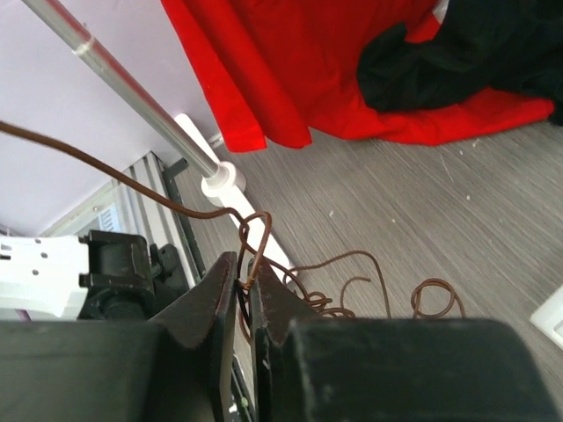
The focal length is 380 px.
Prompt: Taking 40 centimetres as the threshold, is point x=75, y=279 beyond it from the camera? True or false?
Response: false

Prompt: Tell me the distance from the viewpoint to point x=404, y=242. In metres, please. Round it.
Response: 0.39 metres

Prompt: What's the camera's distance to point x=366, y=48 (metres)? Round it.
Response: 0.46 metres

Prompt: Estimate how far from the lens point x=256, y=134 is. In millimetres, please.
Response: 331 millimetres

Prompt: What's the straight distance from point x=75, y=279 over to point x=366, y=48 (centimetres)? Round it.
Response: 40 centimetres

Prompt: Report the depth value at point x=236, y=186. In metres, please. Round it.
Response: 0.50 metres

